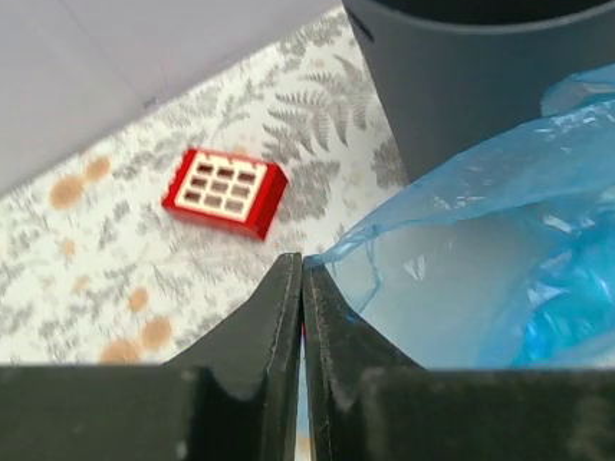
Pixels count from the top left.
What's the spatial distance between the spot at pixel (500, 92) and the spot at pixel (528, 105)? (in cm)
approx 2.1 cm
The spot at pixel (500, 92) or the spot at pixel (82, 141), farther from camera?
The spot at pixel (82, 141) is the farther one.
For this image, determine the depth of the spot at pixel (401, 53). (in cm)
I'd estimate 27.4 cm.
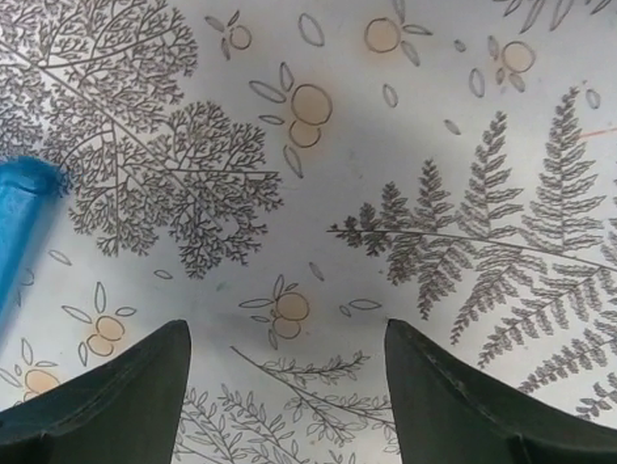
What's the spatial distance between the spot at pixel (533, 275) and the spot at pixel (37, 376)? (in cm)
approx 16.6 cm
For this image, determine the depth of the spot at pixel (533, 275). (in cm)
I'd estimate 15.0 cm.
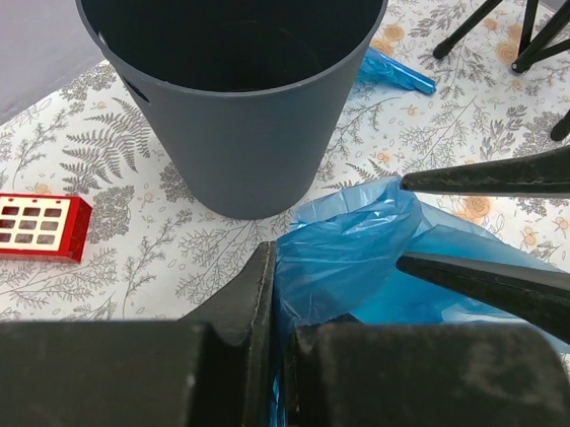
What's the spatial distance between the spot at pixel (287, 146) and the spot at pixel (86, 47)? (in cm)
approx 36.6 cm
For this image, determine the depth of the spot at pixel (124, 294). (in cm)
I'd estimate 40.7 cm.
